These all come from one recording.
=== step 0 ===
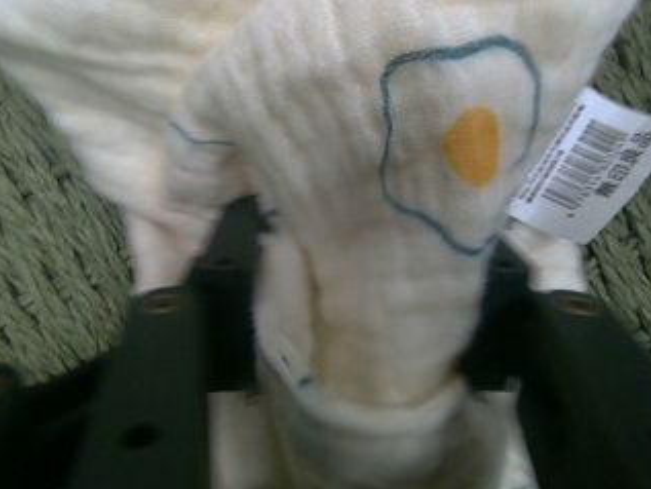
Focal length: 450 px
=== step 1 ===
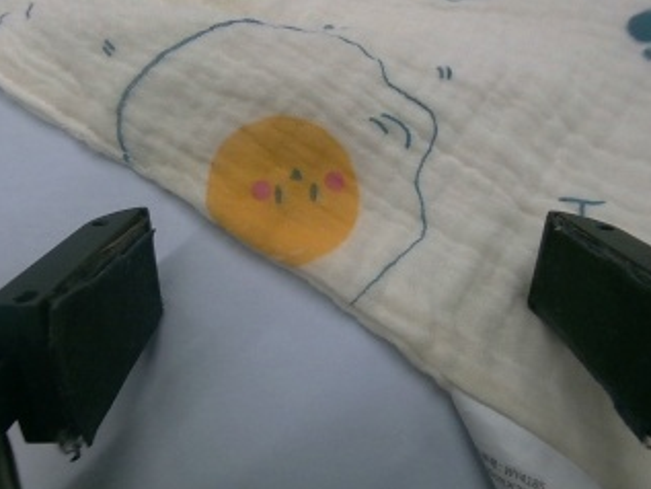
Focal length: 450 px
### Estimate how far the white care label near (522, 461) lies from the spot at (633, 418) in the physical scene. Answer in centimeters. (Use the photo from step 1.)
2.7 cm

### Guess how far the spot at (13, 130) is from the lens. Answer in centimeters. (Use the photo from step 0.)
10.2 cm

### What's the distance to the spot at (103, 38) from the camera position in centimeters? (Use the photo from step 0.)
8.4 cm

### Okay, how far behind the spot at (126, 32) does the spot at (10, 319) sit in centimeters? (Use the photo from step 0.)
2.6 cm

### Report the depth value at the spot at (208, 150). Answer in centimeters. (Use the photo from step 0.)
9.1 cm

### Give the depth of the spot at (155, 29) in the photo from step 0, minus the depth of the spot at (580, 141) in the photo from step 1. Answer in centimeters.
-4.0 cm

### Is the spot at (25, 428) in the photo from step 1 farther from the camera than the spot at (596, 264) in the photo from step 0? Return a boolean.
false

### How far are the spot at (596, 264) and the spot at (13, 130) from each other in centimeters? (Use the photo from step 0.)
13.5 cm

